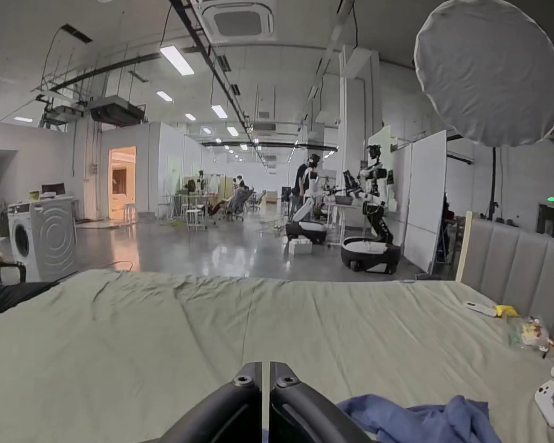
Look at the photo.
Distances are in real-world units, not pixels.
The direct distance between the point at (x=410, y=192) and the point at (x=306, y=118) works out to 5.23 meters.
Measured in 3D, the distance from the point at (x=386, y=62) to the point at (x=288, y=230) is 6.05 meters.
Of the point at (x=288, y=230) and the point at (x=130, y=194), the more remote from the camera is the point at (x=130, y=194).
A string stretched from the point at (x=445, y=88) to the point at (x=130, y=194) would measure 7.79 meters.
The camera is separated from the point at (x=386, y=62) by 5.81 meters.
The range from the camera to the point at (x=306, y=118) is 7.51 meters.
